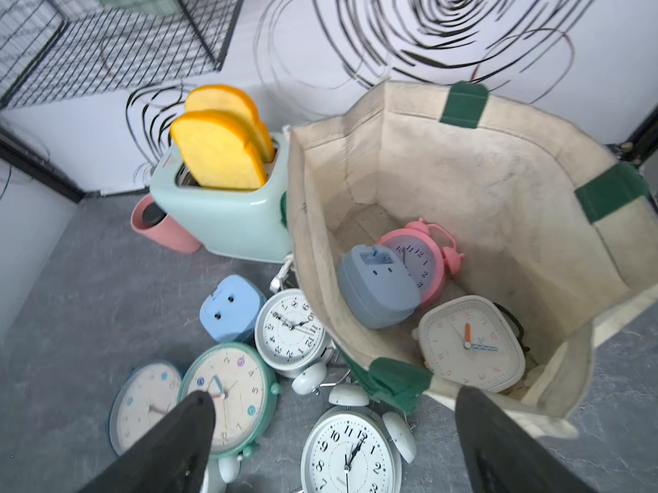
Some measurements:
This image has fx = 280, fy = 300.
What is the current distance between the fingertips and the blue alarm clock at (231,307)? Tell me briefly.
Something like 36.6 cm.

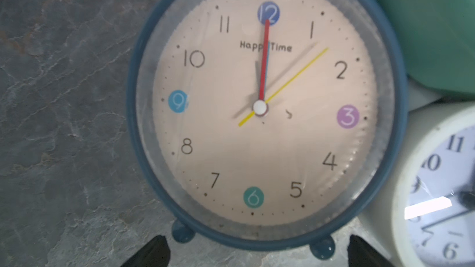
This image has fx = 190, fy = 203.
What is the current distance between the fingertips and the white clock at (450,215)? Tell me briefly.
Something like 9.1 cm.

